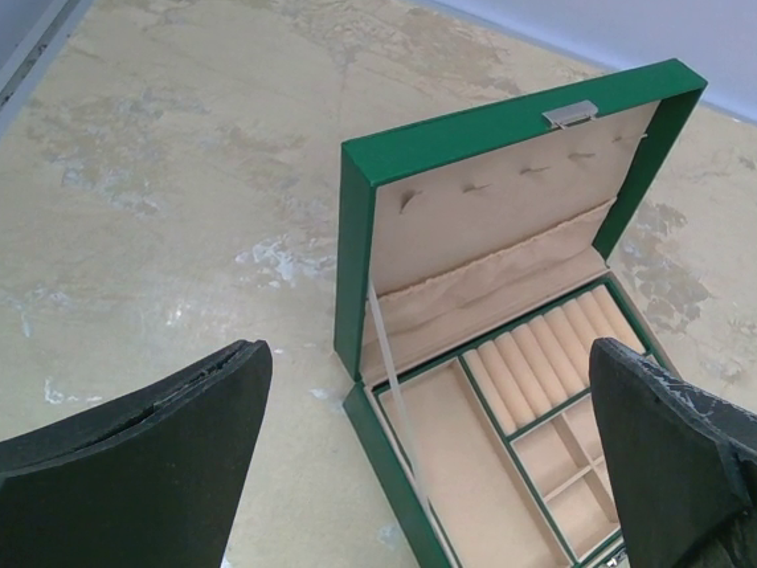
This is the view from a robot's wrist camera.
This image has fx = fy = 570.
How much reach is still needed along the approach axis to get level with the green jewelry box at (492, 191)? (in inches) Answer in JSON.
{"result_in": 6.4}
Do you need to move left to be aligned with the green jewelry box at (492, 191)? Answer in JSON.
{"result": false}
